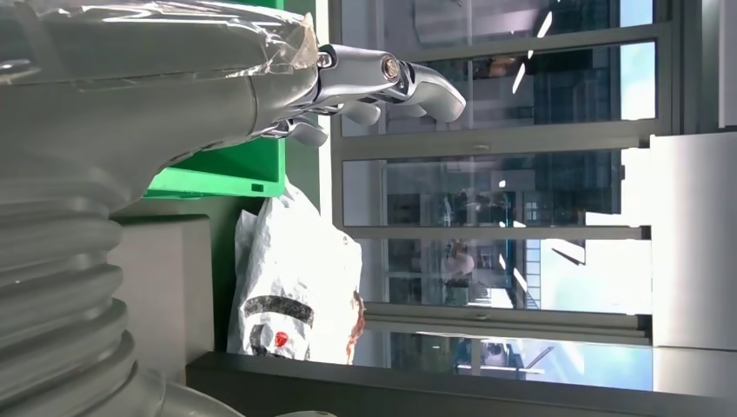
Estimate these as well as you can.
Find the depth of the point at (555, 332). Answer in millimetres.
Estimated at 2065 mm.
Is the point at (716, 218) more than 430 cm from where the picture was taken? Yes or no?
No
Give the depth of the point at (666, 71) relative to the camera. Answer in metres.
1.907 m.
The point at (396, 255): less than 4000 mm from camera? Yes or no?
Yes
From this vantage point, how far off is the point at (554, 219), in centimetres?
It's roughly 209.1 cm from the lens.
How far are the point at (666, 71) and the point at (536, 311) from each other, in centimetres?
Just about 142.9 cm.
